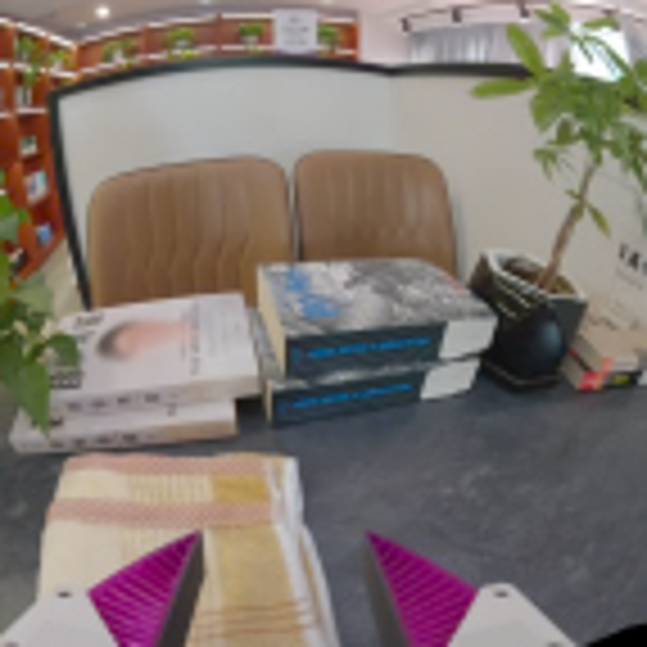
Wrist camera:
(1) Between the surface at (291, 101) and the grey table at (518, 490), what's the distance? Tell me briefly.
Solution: approx 130 cm
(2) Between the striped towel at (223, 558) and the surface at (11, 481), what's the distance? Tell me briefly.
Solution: approx 22 cm
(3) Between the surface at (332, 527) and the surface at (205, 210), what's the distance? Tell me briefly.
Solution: approx 66 cm
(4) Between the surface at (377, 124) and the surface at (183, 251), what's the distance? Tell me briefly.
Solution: approx 94 cm
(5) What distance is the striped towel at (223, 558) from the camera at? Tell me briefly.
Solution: Around 20 cm.
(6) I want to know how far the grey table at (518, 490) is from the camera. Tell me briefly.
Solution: Close to 28 cm.
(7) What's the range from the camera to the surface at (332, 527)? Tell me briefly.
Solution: 25 cm from the camera.
